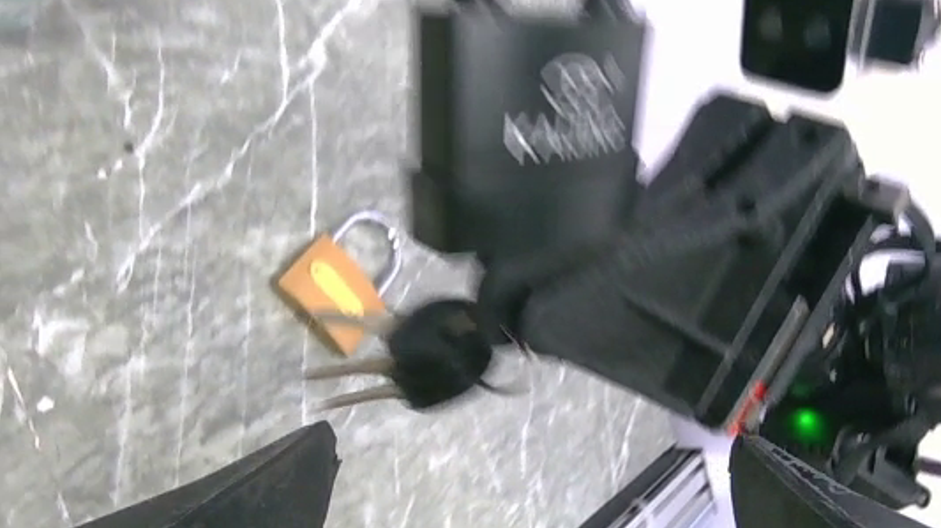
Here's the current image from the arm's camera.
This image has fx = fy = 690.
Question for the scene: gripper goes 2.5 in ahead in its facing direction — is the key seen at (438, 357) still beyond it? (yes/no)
no
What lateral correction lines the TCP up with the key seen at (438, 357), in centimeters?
2.5 cm to the left
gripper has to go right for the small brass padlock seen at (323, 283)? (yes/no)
no
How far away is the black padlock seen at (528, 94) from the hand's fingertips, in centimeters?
7.1 cm
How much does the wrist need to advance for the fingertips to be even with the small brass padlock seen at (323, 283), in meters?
0.236 m
